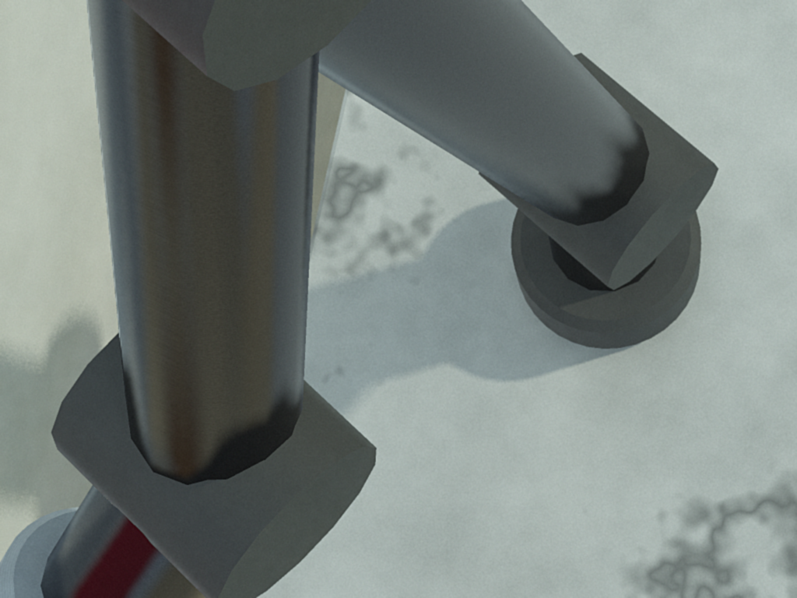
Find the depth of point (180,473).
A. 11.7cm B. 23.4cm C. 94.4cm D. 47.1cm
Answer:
D.
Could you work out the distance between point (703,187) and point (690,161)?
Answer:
2.4cm
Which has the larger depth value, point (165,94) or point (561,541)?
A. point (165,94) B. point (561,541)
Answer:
B.
